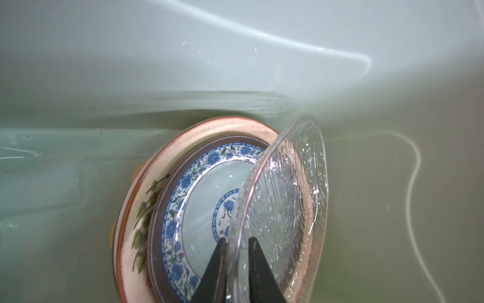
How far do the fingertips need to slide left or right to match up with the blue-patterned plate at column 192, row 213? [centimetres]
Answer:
Left: 3.7 centimetres
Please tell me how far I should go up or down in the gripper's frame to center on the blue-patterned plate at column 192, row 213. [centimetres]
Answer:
Down: 2.0 centimetres
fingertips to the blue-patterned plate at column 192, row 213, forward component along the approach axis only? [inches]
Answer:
Around 1.6 inches
